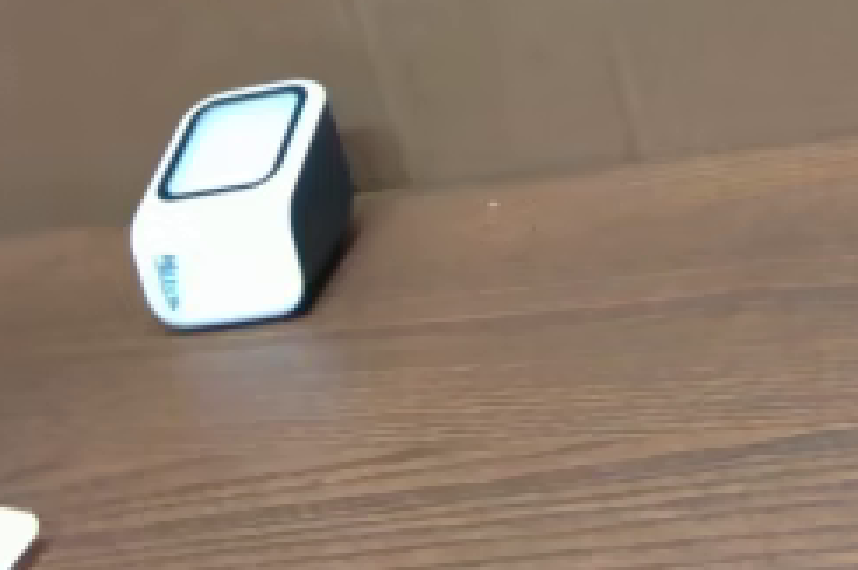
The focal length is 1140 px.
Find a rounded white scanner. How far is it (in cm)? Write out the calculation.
Pixel: (246, 208)
Edge pixels: (130, 227), (351, 187)
Size in the image = √((351 − 130)² + (227 − 187)²) = 225 px
True size ≈ 11.8 cm
Distance from the camera = focal length × true size / size in the image = 1140 × 11.8 / 225 = 59.8 cm
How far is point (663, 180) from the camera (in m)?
0.63
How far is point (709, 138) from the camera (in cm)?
64.8
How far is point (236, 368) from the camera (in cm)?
54.7
